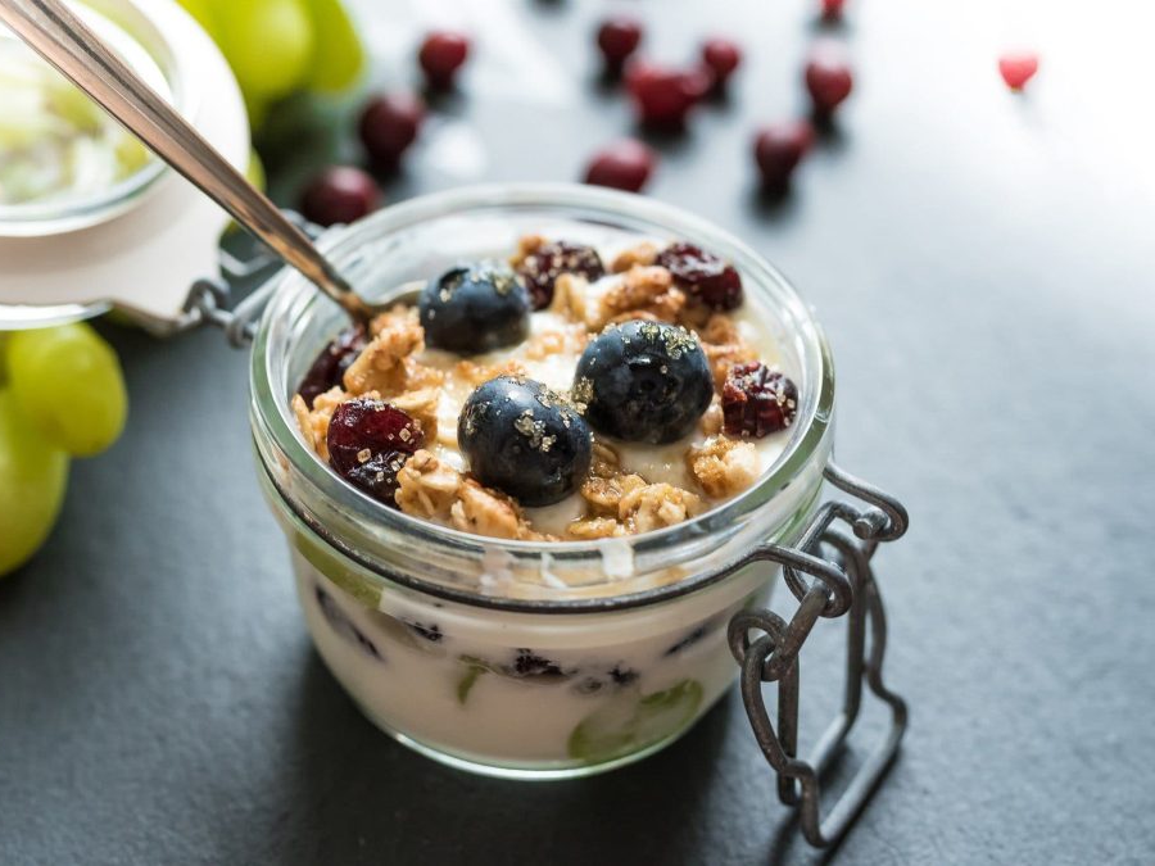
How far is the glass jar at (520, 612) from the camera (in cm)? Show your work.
Edges: (542, 183), (542, 781)
Real span ≈ 7.8 cm
Apparent span = 781 - 183 = 598 px
Focal length ≈ 2570 px
Distance from the camera = focal length · real span / apparent span = 2570 · 7.8 / 598 = 33.5 cm
